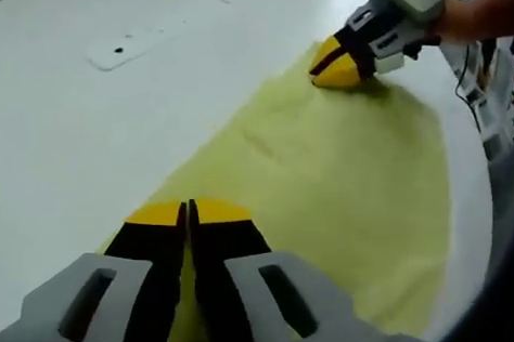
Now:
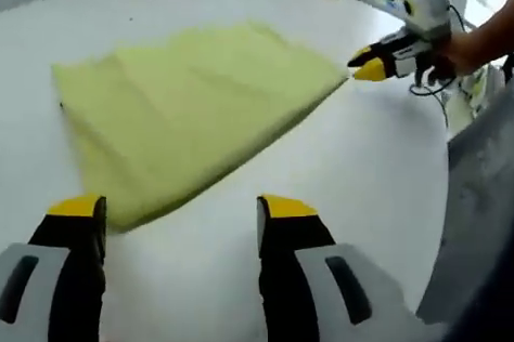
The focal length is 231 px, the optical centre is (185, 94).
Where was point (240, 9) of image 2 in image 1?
[262, 6]
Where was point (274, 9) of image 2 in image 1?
[296, 0]
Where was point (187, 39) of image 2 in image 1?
[259, 110]
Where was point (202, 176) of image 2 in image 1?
out of view
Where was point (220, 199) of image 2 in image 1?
out of view
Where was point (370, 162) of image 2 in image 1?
out of view
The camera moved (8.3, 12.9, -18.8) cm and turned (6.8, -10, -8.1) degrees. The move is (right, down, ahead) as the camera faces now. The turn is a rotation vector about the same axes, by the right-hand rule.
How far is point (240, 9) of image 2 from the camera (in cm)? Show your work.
Same point in image 1: (262, 6)
Lens distortion: too large to triangulate
Depth by eye ≈ 55.0 cm
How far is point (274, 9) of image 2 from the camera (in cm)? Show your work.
Same point in image 1: (296, 0)
Lens distortion: too large to triangulate
Depth by eye ≈ 58.6 cm
